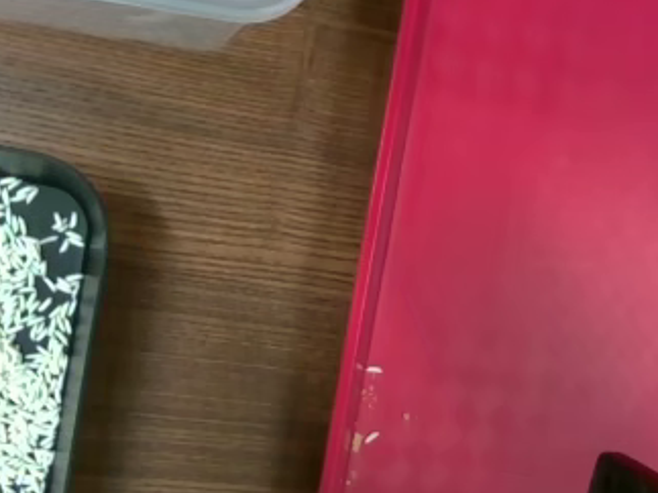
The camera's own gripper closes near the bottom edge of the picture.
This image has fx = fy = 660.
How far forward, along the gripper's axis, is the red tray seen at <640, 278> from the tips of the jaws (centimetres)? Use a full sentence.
Only counting the approach direction, the red tray seen at <640, 278> is forward of the fingertip plane by 18.1 centimetres.
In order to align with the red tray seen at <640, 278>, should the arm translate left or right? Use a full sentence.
To center on the red tray seen at <640, 278>, the arm must translate right.
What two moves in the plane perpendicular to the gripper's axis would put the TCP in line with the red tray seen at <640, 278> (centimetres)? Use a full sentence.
It's 15.9 centimetres to the right and 6.3 centimetres down in the gripper's frame.
